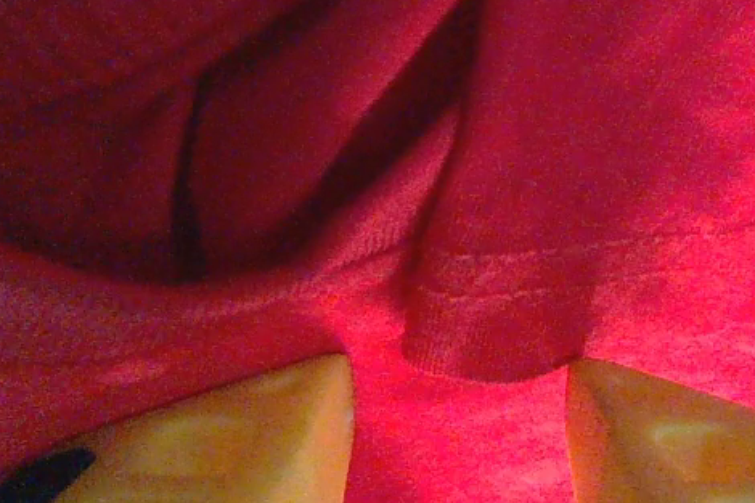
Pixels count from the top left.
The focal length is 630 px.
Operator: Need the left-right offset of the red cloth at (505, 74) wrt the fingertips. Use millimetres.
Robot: 5mm to the right
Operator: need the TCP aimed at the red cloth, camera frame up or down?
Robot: up
